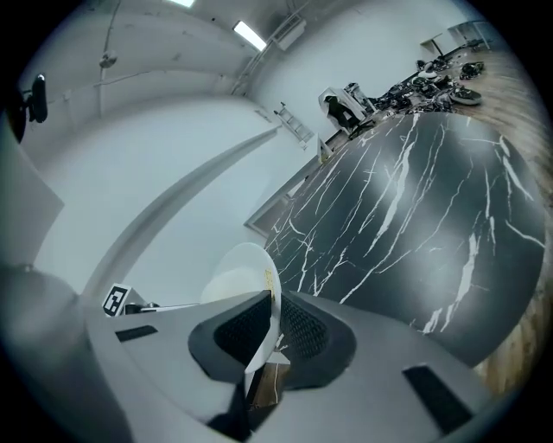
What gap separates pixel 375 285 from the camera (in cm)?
15.1

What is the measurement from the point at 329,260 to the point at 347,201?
6.50 inches

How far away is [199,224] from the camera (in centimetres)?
108.4

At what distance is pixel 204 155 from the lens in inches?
49.48

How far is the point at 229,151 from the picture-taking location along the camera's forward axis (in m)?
1.633

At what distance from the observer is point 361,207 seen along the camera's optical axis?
0.261 m

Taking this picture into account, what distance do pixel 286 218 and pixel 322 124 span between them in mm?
4276

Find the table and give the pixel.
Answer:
(415, 217)

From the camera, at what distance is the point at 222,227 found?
1.223 m

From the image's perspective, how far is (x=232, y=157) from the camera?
1755 millimetres

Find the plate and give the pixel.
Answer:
(246,272)

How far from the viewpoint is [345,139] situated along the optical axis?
2.621 m

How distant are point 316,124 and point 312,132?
0.305m

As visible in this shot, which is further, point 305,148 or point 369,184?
point 305,148

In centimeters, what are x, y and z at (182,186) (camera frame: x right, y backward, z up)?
(-92.6, -108.9, 36.6)

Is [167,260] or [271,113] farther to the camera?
[271,113]

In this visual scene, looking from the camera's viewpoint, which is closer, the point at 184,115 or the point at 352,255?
the point at 352,255

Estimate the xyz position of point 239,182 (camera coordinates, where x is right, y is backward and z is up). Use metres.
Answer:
(-0.493, -1.630, 0.535)

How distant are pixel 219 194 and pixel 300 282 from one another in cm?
136.6
